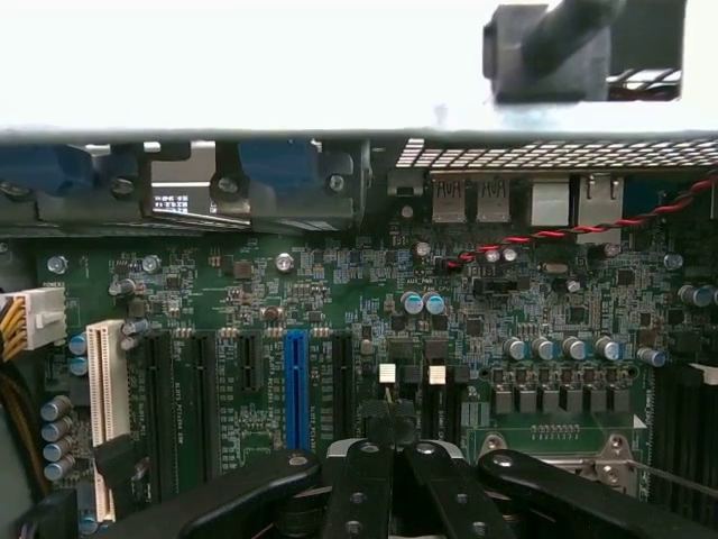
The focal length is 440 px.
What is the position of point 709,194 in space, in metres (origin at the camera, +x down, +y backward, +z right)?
(-0.031, -0.170, 0.137)

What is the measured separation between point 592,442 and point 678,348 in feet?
0.18

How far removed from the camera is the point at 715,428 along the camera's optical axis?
0.20 m

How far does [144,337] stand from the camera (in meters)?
0.19

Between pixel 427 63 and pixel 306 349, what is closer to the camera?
pixel 427 63

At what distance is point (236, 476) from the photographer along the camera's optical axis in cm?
9.0

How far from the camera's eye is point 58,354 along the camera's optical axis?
198 mm

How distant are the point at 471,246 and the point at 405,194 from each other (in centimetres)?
4.4

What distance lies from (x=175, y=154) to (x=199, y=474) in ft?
0.55

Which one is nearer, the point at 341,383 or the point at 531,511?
the point at 531,511

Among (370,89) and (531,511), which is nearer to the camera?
(370,89)

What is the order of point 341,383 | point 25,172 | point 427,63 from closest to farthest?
point 427,63, point 25,172, point 341,383

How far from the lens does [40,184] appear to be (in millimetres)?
76

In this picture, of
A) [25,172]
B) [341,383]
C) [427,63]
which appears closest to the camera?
[427,63]

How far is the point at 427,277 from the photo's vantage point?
0.20 m

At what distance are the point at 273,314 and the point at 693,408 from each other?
7.62 inches

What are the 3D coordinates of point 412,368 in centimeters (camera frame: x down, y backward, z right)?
(3.8, -18.0, 2.2)

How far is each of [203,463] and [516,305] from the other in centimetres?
15.8

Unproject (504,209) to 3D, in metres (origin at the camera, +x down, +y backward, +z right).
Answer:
(-0.026, -0.177, 0.059)

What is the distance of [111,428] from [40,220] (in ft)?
0.43

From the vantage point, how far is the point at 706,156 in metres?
0.14

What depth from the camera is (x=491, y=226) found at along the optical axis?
0.632 ft

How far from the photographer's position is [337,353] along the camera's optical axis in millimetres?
189
